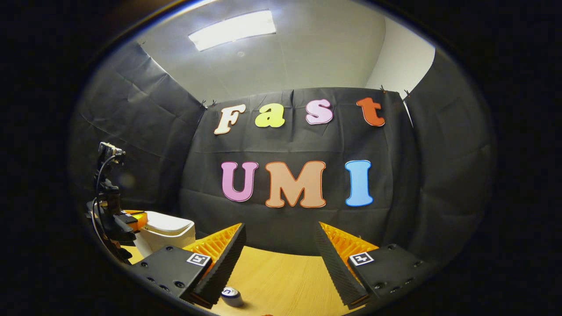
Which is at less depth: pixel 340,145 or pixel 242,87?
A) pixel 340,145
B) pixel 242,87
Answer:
A) pixel 340,145
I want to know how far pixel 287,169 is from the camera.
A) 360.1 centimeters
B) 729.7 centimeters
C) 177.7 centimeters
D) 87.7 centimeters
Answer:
D) 87.7 centimeters
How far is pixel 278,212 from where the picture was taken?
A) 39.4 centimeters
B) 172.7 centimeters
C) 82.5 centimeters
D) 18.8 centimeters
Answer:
C) 82.5 centimeters
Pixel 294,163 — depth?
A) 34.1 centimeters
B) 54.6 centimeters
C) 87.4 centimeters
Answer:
C) 87.4 centimeters
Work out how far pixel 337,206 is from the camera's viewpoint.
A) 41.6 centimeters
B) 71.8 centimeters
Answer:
B) 71.8 centimeters
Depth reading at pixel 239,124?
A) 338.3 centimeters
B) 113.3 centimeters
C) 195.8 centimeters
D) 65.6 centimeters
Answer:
B) 113.3 centimeters
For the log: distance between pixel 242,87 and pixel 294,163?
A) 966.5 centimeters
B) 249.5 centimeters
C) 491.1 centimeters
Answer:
B) 249.5 centimeters
